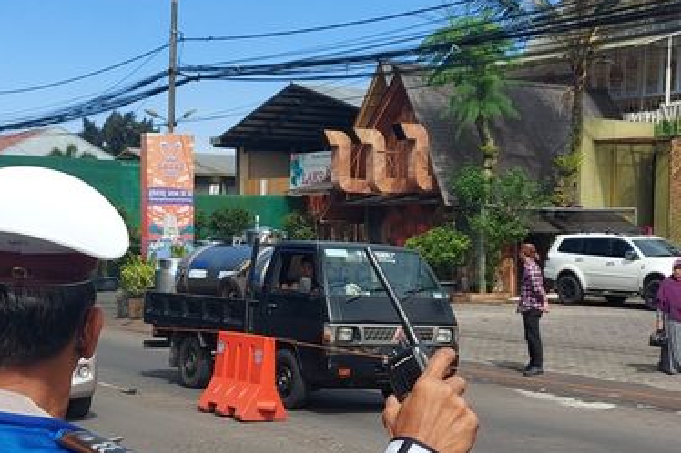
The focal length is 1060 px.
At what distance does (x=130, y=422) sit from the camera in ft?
35.1

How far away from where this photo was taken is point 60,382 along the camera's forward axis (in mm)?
1727

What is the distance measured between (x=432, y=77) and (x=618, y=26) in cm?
616

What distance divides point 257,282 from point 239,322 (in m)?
0.54

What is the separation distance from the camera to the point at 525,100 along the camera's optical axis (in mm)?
36450

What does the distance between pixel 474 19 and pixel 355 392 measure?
58.7ft

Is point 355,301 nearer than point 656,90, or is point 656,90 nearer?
point 355,301

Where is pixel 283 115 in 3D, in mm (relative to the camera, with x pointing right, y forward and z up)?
(-2417, 44358, 4619)

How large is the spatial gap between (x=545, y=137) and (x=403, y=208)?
5241 millimetres

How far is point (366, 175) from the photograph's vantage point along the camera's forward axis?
116 feet

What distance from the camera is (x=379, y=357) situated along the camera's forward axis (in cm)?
1143

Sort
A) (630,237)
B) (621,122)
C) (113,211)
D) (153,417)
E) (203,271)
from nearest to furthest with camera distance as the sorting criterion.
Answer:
(113,211), (153,417), (203,271), (630,237), (621,122)

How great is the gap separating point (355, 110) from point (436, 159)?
10.7m

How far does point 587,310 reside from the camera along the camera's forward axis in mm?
26876

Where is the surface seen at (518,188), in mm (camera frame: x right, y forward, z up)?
(4965, 30062, 1055)

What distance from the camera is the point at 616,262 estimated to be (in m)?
27.3

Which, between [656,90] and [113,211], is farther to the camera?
[656,90]

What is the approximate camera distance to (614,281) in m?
27.4

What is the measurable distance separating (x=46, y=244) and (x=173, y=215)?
27.1 m

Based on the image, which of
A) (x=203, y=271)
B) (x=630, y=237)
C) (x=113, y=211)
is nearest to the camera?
(x=113, y=211)

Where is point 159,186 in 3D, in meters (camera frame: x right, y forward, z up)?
(-4.87, 28.25, 1.07)

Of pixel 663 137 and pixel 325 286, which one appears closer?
pixel 325 286

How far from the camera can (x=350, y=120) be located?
44176mm
